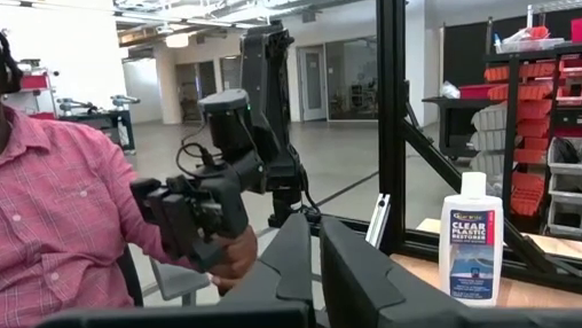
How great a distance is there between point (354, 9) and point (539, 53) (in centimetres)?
329.2

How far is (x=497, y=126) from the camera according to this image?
2.33m

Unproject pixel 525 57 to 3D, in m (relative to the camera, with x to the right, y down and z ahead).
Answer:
(1.307, -0.592, 2.084)

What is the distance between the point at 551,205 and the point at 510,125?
56.0 centimetres

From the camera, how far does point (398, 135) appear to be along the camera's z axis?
1.928 ft

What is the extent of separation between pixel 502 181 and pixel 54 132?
2499 millimetres

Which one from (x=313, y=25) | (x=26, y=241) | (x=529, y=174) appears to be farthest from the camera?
(x=313, y=25)

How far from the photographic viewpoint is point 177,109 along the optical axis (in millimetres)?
5013

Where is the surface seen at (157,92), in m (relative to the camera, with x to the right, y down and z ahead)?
(-1.845, -0.987, 5.033)

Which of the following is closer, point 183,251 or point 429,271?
point 183,251

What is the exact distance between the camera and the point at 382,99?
581mm

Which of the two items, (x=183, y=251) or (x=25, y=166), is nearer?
(x=183, y=251)

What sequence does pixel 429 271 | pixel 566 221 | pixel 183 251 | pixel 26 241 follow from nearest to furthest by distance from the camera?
pixel 183 251 → pixel 26 241 → pixel 429 271 → pixel 566 221

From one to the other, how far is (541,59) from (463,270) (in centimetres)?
203.8

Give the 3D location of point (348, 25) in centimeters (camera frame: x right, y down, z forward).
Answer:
(77.0, -185.2, 497.3)

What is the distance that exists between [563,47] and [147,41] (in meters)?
4.71

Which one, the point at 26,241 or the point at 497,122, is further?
the point at 497,122

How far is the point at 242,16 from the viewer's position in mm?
5102

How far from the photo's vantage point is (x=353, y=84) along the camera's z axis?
5056mm

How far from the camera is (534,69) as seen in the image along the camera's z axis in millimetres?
2094

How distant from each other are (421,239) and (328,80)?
15.313 feet

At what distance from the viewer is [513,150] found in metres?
2.31

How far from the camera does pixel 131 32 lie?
495.4 centimetres
